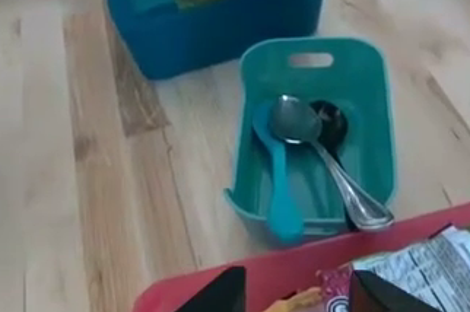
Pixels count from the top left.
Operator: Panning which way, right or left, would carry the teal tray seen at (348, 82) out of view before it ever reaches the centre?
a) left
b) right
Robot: a
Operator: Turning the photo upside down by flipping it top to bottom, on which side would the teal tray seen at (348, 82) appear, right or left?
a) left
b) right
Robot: b
